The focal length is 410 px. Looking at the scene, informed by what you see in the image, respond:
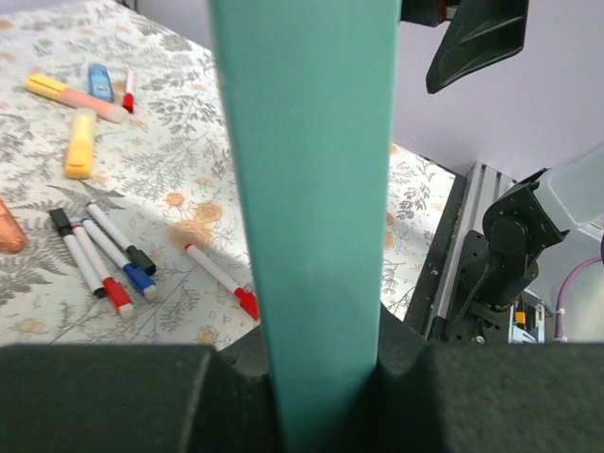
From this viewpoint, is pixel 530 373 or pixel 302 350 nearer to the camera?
pixel 530 373

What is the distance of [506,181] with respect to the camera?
26.89 inches

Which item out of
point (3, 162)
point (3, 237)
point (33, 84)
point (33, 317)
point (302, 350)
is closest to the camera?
point (302, 350)

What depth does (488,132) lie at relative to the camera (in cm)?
67.2

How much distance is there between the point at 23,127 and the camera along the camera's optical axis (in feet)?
1.590

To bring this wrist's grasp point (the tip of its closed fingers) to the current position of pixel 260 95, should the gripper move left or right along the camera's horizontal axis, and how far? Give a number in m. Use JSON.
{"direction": "left", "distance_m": 0.017}

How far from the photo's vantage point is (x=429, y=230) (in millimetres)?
535

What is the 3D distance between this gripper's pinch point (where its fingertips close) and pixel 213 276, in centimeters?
27.4

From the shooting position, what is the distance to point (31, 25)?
2.102 feet

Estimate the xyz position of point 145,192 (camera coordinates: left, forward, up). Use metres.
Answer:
(0.169, 0.461, 0.037)

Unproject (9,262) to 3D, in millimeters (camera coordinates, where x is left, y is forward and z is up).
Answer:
(245, 365, -31)

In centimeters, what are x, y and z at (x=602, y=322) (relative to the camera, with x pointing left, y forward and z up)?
(-39.1, 48.6, -12.5)

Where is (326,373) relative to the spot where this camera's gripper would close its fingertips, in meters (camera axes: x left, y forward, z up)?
(0.009, -0.083, -0.003)

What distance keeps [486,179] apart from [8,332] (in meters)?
0.657

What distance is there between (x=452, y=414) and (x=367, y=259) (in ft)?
0.093

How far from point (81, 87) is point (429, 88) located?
488 mm

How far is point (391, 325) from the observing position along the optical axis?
0.093 m

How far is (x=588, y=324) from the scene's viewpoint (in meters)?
0.478

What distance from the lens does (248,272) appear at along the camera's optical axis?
1.364ft

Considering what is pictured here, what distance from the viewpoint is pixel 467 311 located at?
1.416ft

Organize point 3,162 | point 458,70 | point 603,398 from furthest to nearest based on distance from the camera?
1. point 3,162
2. point 458,70
3. point 603,398

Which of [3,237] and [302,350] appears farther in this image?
[3,237]

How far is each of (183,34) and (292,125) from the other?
87.8 cm

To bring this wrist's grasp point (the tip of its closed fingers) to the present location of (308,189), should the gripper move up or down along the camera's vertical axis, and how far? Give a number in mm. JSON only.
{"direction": "up", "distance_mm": 25}

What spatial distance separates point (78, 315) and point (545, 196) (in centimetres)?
41.8

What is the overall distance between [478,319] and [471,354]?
0.446 metres

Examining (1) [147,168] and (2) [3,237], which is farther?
(1) [147,168]
